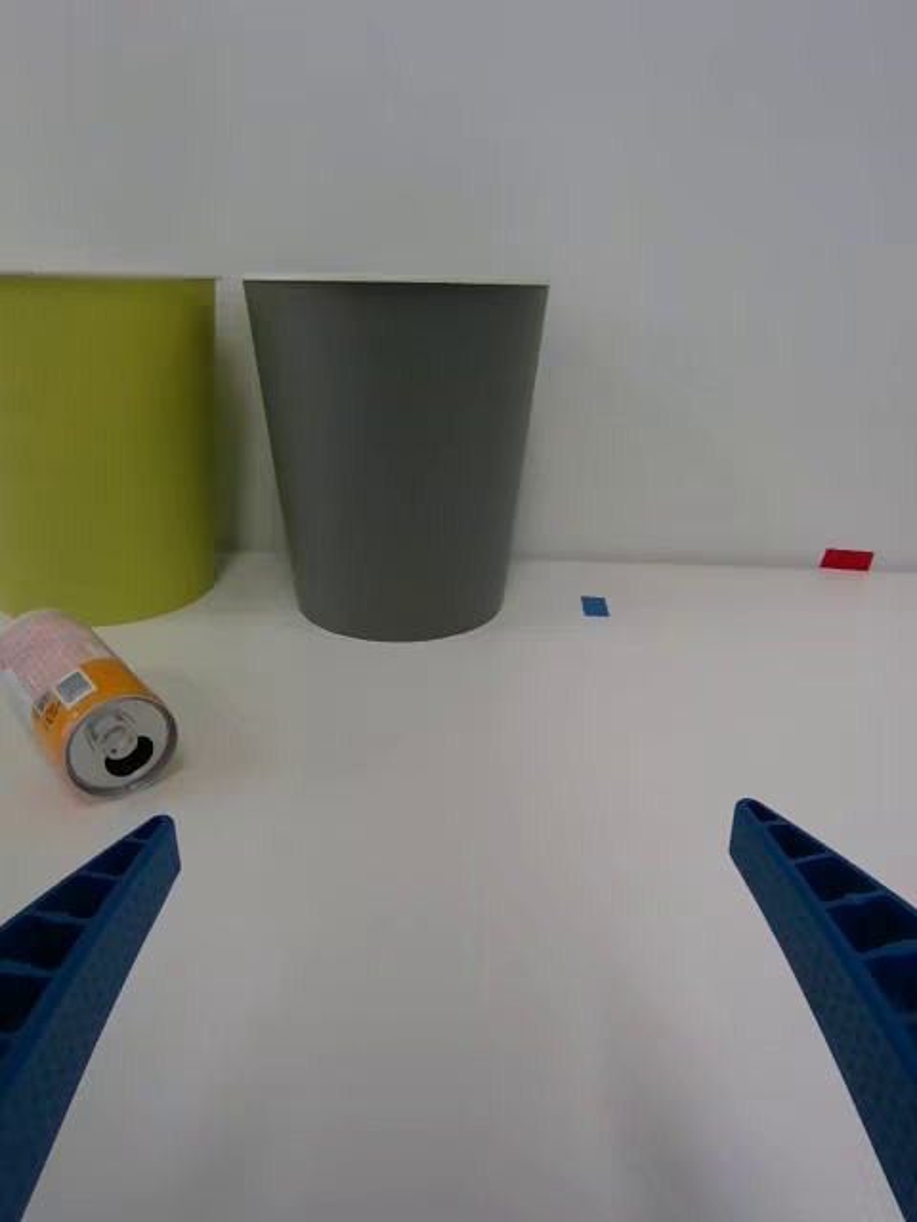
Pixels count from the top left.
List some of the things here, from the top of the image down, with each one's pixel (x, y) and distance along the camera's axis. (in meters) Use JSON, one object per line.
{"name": "yellow-green bin", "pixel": [107, 382], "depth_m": 0.457}
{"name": "dark gray bin", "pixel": [398, 413], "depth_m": 0.438}
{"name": "red tape piece", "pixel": [835, 558], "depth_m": 0.671}
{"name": "blue tape piece", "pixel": [593, 606], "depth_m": 0.577}
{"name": "orange soda can", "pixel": [100, 726], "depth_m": 0.336}

